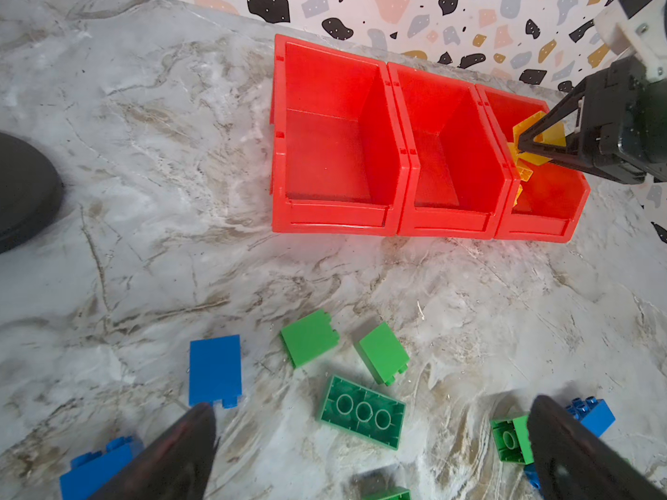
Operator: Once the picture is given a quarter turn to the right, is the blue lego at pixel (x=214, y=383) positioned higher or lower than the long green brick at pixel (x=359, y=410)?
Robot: Higher.
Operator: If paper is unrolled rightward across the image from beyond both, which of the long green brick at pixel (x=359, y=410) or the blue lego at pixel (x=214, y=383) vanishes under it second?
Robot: The long green brick.
